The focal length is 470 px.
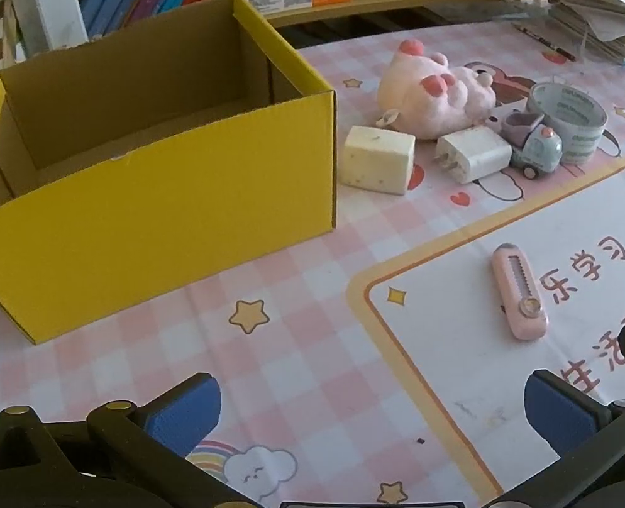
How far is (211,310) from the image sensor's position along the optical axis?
30.5 centimetres

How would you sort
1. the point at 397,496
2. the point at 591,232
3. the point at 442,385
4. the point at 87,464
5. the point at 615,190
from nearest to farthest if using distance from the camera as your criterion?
the point at 87,464 → the point at 397,496 → the point at 442,385 → the point at 591,232 → the point at 615,190

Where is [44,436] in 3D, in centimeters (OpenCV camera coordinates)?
(-5.5, 3.6, 7.8)

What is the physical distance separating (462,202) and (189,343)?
0.233 m

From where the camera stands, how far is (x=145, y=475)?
0.072 meters

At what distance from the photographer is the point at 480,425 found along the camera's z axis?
0.246 meters

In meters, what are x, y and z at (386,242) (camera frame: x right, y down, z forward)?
(0.053, -0.008, 0.337)

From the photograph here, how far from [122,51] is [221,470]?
350mm

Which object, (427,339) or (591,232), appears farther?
(591,232)

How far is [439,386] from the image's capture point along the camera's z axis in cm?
26.4

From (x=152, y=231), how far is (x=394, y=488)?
201 millimetres

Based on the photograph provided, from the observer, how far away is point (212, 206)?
27.8 centimetres

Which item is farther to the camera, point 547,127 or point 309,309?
point 547,127

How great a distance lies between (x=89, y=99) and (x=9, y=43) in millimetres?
142

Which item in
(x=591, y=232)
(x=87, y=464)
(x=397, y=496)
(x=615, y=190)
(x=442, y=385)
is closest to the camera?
(x=87, y=464)

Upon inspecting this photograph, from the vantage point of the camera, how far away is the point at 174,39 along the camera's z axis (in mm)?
386

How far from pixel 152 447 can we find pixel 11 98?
0.405 metres

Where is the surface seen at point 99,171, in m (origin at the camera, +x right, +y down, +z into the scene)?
(-0.113, -0.043, 0.227)

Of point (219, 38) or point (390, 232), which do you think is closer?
point (390, 232)

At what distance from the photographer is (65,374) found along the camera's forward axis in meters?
0.276

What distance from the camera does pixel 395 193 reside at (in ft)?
1.202

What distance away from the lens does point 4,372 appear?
0.906 feet

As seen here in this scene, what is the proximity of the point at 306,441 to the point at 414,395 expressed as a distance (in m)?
0.069
